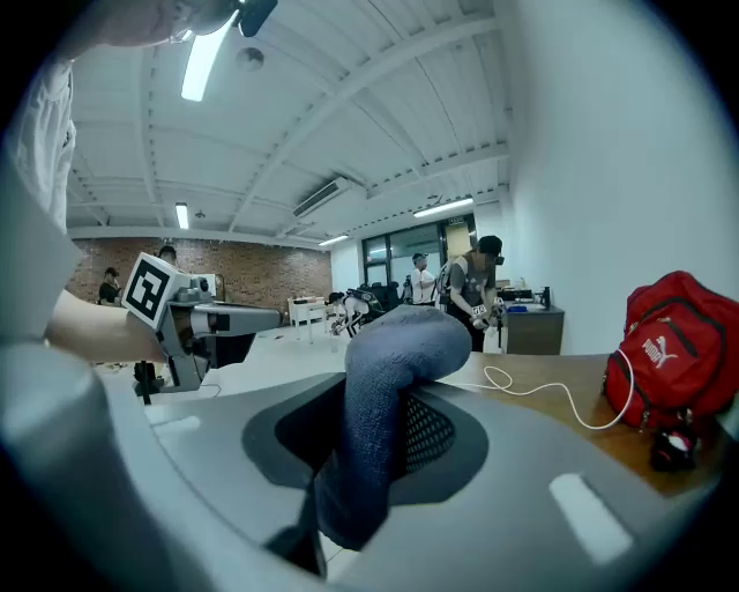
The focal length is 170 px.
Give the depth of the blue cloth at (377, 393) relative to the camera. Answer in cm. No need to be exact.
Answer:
Close to 7 centimetres.
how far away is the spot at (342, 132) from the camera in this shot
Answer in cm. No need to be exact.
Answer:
Close to 175 centimetres.
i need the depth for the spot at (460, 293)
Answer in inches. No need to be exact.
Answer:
The camera is 57 inches from the spot at (460, 293).
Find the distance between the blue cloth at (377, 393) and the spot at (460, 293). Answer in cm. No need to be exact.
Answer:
Around 160 centimetres, point to point.
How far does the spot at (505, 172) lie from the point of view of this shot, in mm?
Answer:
The depth is 2349 millimetres.
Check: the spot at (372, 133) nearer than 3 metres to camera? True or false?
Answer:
true
